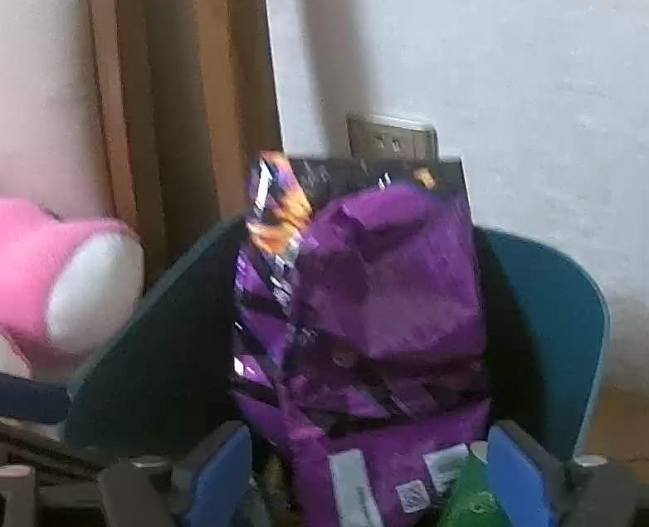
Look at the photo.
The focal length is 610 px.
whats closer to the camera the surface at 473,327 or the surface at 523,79 The closer one is the surface at 473,327.
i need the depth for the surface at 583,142 It's roughly 438 millimeters from the lens.
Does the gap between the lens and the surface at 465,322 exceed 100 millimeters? Yes.
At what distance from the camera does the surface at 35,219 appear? It's roughly 590 millimeters from the lens.
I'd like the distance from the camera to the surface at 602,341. 249 millimeters from the camera.
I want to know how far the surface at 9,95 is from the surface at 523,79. Around 510 millimeters, point to point.
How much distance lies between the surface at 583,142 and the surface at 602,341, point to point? It comes to 241 millimeters.
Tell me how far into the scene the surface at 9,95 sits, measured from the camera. 579 millimeters.
